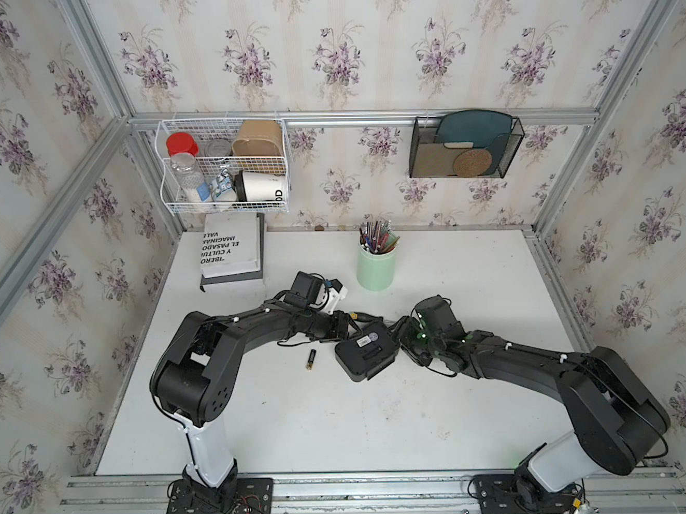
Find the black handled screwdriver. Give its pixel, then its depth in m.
(361, 316), 0.998 m
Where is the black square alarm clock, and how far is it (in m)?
(362, 356), 0.910 m
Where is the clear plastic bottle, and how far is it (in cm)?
(187, 173), 87.4 cm
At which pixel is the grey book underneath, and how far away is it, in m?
(239, 277), 1.056 m
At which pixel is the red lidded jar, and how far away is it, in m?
(177, 142), 0.939 m
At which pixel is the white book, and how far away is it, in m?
(231, 245), 1.074 m
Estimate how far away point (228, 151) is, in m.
0.941
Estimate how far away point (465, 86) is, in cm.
94.0
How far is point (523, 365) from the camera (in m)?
0.553
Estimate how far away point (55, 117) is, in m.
0.752
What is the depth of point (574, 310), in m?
1.092
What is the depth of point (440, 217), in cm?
125.7
